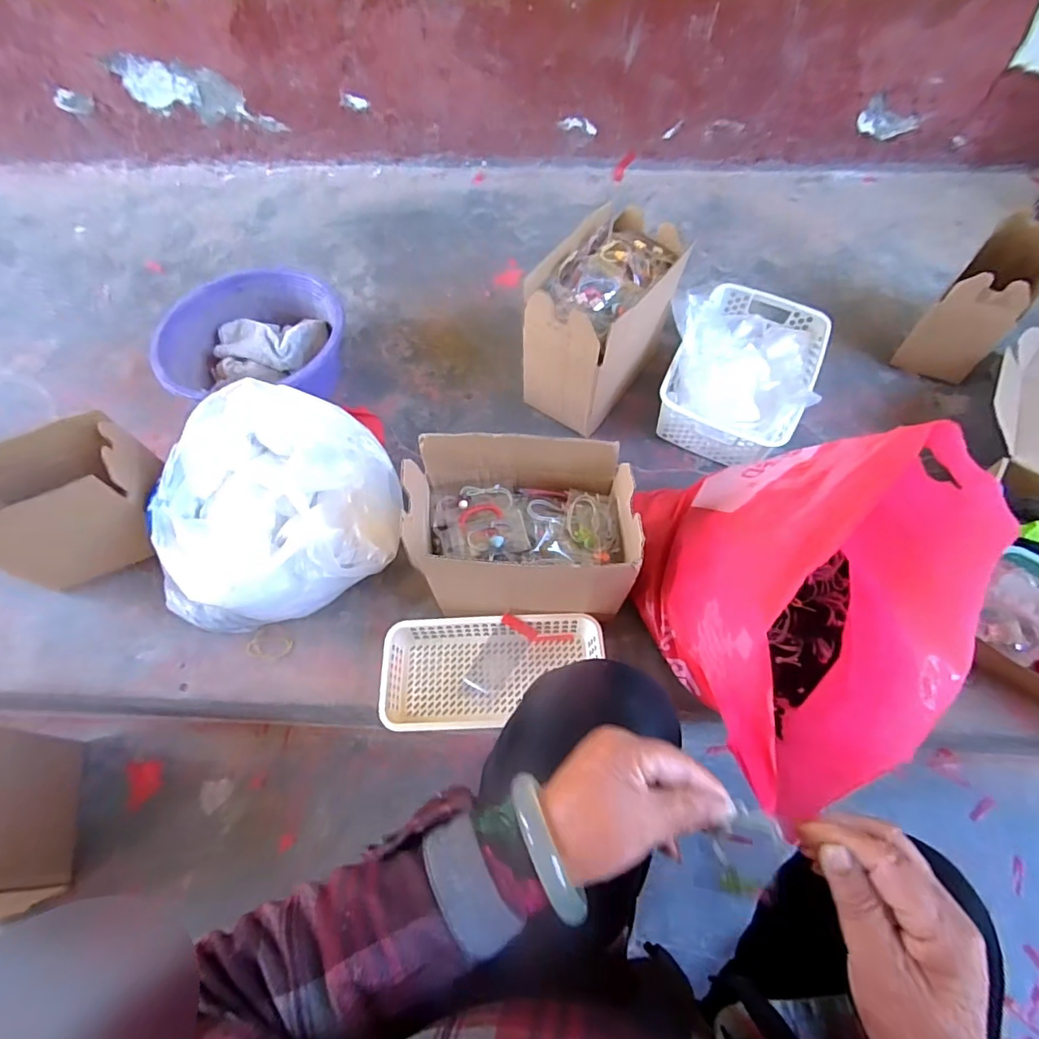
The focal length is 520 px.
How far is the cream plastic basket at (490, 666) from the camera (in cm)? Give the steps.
Edges: (381, 663), (604, 656)
Actual span ≈ 27.9 cm
Apparent span = sqrt((604 - 381)^2 + (663 - 656)^2) = 223 px
Depth = focal length * actual span / apparent span = 520 * 27.9 / 223 = 65.1 cm
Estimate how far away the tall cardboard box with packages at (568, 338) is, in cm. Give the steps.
Edges: (640, 211), (535, 409)
Actual span ≈ 34.5 cm
Apparent span = sqrt((640 - 535)^2 + (409 - 211)^2) = 224 px
Depth = focal length * actual span / apparent span = 520 * 34.5 / 224 = 80.1 cm
